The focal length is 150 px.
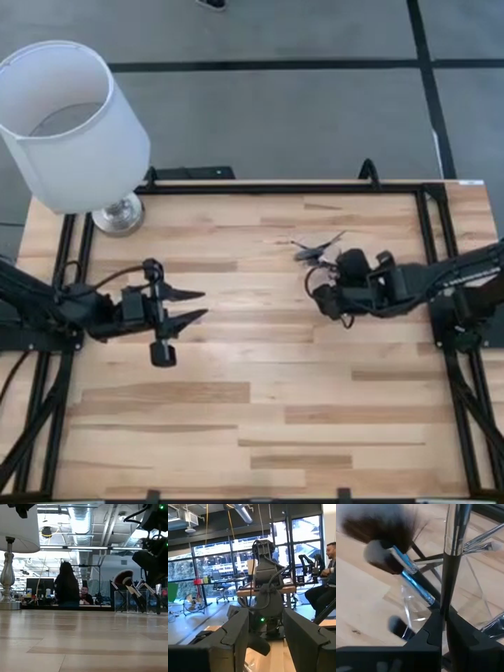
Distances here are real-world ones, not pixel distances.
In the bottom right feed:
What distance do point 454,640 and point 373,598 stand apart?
0.509 ft

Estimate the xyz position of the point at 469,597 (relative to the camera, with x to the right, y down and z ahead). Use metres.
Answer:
(0.072, 0.014, 0.213)

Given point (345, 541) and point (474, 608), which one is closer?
point (474, 608)

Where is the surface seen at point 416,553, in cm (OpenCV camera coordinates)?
(-0.4, -5.5, 24.3)

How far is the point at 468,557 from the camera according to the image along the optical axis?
0.805 ft

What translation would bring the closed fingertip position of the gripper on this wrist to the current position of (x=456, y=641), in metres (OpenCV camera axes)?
(0.001, 0.008, -0.034)

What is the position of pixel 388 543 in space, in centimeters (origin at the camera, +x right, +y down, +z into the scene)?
(-2.0, -2.8, 9.8)

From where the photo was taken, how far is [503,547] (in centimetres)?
25.7

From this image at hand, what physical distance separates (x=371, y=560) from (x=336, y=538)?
19.2cm

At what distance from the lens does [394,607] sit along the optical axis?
20.5 cm

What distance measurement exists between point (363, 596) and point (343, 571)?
0.051m

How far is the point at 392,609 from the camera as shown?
0.667ft

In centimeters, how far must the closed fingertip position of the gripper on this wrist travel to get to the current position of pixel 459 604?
10.8

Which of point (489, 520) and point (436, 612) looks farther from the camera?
point (489, 520)

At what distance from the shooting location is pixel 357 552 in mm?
243

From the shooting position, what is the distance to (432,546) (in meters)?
0.253

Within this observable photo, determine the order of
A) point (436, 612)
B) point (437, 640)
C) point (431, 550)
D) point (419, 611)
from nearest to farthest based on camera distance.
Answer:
point (437, 640)
point (436, 612)
point (419, 611)
point (431, 550)

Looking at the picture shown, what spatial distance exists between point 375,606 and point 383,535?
0.128 meters

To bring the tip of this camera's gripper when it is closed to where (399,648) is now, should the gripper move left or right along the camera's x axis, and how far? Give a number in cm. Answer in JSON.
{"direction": "left", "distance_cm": 2.2}

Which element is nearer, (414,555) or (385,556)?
(385,556)

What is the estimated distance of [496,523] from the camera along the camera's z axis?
0.928 ft

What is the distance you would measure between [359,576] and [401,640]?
0.363ft

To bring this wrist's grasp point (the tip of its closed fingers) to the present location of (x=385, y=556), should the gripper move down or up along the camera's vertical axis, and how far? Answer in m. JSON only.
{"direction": "up", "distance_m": 0.040}

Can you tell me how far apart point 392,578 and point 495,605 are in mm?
153

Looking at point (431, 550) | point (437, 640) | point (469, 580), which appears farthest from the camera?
point (431, 550)

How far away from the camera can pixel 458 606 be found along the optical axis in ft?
0.680

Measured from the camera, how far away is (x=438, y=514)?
29.0cm
